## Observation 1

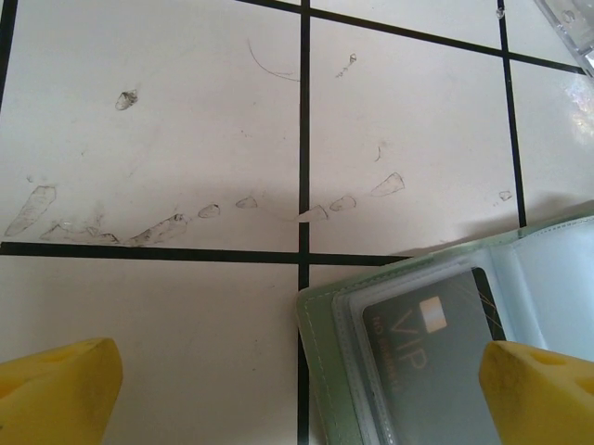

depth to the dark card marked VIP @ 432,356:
0.127 meters
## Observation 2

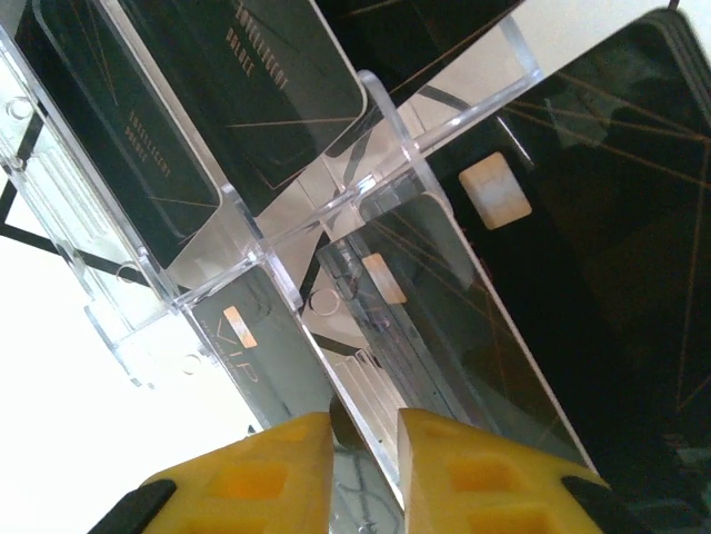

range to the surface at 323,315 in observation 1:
0.127 meters
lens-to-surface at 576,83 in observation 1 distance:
0.183 meters
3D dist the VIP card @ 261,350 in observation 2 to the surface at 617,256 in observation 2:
0.075 meters
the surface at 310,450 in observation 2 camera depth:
0.072 meters
